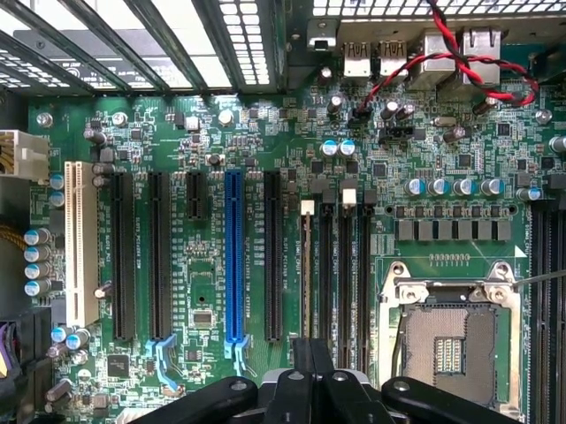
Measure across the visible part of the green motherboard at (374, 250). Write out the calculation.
Physical size ~ 23.8 cm
Edges: (89, 253), (531, 249)
Size in the image = sqrt((531 - 89)**2 + (253 - 249)**2) = 442 px
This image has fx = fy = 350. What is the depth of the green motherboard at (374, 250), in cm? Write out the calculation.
Distance = focal length * physical size / size in the image = 350 * 23.8 / 442 = 18.8 cm
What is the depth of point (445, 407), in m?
0.080
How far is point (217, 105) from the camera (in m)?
0.190
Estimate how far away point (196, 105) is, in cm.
19.0
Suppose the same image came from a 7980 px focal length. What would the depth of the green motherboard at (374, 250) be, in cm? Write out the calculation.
Distance = focal length * physical size / size in the image = 7980 * 23.8 / 442 = 429.7 cm
